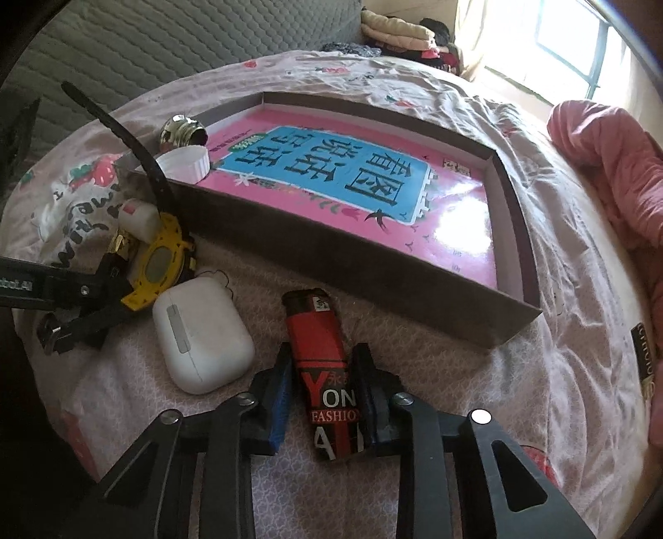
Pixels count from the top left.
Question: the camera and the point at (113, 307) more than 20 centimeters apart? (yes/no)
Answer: No

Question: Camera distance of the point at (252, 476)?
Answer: 7.6 centimeters

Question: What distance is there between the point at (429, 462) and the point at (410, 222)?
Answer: 13.6 centimeters

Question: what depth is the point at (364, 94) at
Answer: 33.7 centimeters

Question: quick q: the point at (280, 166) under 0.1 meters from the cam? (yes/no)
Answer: No

